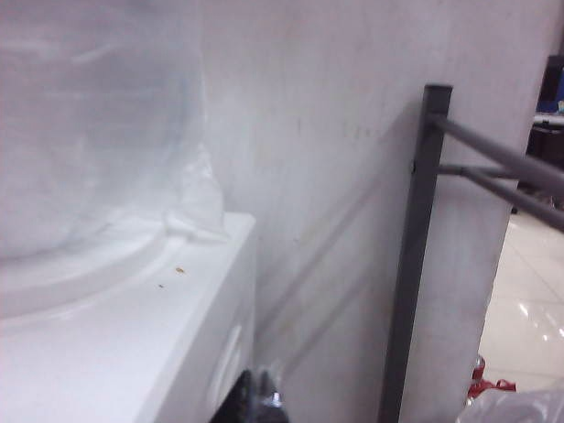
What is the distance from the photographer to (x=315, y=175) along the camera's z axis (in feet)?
1.354

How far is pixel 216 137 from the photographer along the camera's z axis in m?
0.411

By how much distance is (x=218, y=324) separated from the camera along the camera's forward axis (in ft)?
0.916

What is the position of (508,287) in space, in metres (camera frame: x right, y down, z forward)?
(1.292, 0.431, 2.361)

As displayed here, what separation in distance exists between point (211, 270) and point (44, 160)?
5.03 inches

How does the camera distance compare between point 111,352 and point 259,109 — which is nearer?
point 111,352

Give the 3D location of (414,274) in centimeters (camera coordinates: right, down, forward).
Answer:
(13.0, 6.2, 40.8)

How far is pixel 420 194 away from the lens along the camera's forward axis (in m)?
0.381

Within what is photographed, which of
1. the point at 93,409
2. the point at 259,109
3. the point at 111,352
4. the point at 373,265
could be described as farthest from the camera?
the point at 373,265

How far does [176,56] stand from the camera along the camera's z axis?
0.229m

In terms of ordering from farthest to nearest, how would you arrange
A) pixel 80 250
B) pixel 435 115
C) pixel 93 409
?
pixel 435 115
pixel 80 250
pixel 93 409

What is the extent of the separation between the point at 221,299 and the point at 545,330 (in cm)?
219.0

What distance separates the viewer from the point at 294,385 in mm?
499

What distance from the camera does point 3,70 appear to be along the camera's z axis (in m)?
0.167

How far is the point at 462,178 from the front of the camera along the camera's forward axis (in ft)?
1.293

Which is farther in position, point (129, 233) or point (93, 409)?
point (129, 233)

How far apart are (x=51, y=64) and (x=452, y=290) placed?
404 millimetres

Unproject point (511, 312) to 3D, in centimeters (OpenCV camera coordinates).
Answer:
(116.9, 51.6, 211.2)

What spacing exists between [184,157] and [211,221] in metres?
0.061

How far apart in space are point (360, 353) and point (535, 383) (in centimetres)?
156.8

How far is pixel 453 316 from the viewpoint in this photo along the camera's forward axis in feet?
1.456

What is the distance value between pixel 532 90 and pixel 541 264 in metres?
2.751
